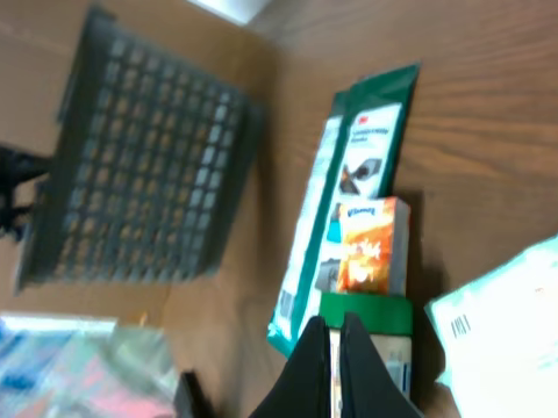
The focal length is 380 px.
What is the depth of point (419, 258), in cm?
28.2
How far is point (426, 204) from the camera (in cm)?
28.8
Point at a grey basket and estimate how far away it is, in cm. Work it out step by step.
Pixel: (138, 199)
Opposite edges: (58, 148), (238, 197)
Size in the image = √((238 − 58)² + (197 − 148)²) = 187 px
True size ≈ 26.5 cm
Depth = focal length × true size ÷ size in the image = 380 × 26.5 ÷ 187 = 53.9 cm
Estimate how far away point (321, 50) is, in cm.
51.6
